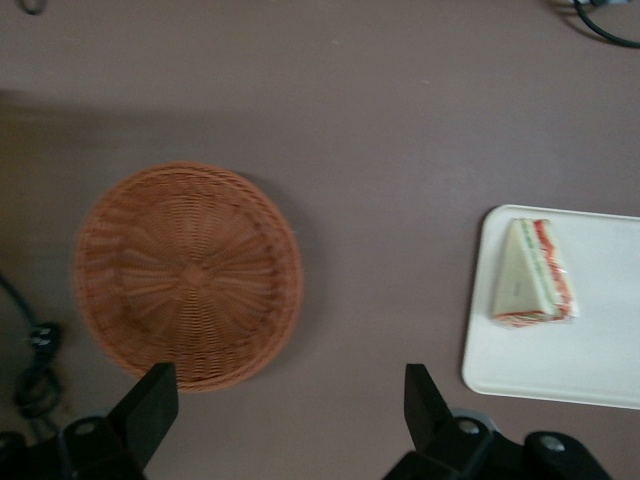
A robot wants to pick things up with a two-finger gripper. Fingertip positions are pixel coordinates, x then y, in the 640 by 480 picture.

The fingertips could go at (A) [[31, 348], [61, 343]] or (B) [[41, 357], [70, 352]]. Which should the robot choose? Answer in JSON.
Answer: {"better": "A", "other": "slips"}

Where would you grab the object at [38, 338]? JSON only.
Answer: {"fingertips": [[34, 313], [56, 365]]}

